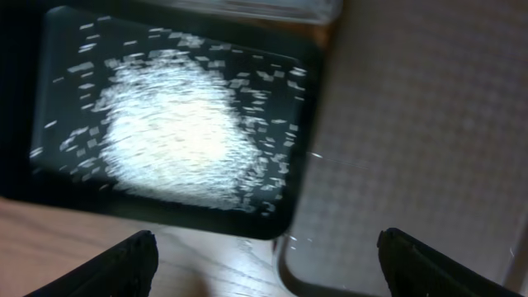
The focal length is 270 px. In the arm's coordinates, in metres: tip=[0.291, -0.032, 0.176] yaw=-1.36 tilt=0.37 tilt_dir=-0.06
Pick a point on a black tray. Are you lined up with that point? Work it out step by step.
Black tray: at (34, 182)
Going straight down, the gripper lands at: (246, 163)
Error right in the image ≈ -0.206 m
Error up in the image ≈ -0.018 m
Image right, in the arm's axes = (cos(yaw), sin(yaw)) = (cos(-1.36), sin(-1.36)) = (0.209, -0.978)
Image up, in the arm's axes = (-sin(yaw), cos(yaw)) = (0.978, 0.209)
Move = error right * image right + error up * image up = -0.206 * (0.209, -0.978) + (-0.018) * (0.978, 0.209) = (-0.061, 0.198) m
New position = tip + move = (0.291, -0.032) + (-0.061, 0.198) = (0.230, 0.166) m
Distance to move = sqrt((-0.061)^2 + 0.198^2) = 0.207 m
Lined up (within 0.02 m)? 0.207 >= 0.02, so no
